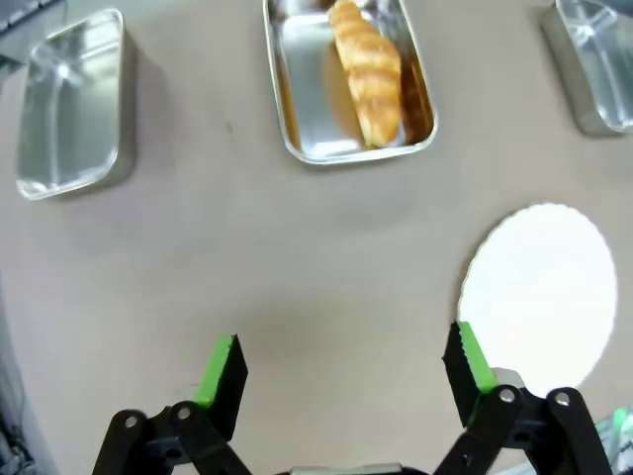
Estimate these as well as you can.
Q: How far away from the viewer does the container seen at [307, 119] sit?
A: about 0.321 metres
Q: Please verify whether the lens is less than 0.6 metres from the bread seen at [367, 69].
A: yes
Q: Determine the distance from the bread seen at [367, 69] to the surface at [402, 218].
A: about 0.138 metres
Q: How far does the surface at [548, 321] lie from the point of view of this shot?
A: about 0.324 metres
